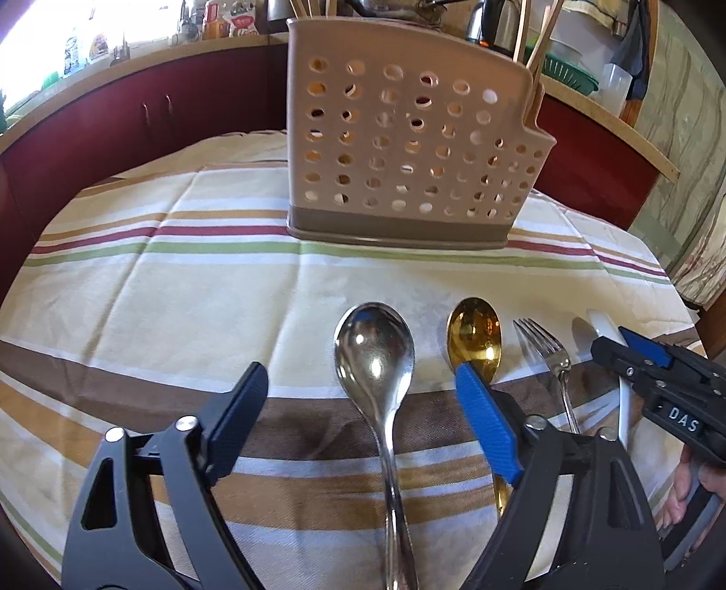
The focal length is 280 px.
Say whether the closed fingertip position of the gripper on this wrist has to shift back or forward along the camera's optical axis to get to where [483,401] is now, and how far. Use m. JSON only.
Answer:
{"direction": "back", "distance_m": 0.044}

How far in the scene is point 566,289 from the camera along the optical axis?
0.197 metres

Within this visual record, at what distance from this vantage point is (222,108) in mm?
581

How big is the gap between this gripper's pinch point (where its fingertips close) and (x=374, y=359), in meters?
0.011

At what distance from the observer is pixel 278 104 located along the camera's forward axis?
70.5cm

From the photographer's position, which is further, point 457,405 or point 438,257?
point 438,257

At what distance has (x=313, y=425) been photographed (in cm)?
11.4

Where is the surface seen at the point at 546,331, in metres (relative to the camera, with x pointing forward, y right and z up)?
(0.164, 0.129, -0.027)

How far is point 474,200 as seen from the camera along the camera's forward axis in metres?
0.177

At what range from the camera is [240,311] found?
0.483 feet

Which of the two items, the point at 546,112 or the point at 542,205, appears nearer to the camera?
the point at 542,205

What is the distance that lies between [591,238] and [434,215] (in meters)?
0.274

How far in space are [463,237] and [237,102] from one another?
2.591 feet

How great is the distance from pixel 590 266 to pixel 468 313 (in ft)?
0.693

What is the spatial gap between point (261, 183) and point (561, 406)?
0.298 metres

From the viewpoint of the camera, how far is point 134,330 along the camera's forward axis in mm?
126

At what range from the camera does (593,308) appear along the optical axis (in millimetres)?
187

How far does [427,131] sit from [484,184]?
0.192 feet

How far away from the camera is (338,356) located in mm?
126

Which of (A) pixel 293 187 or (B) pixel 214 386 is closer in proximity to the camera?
(B) pixel 214 386

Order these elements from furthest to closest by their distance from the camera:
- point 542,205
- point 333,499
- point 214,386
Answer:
point 542,205 > point 214,386 > point 333,499

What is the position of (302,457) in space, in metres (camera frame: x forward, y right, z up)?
(0.104, -0.026, -0.071)

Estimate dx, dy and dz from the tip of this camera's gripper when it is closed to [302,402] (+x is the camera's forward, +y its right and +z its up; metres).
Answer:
(-0.010, -0.028, -0.016)

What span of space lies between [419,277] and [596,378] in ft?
0.508

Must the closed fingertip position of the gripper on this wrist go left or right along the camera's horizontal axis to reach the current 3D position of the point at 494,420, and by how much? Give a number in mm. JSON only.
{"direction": "right", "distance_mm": 42}

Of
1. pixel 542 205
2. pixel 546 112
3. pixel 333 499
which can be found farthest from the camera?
pixel 546 112

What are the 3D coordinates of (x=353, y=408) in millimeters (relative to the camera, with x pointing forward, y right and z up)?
(122, -4, -54)
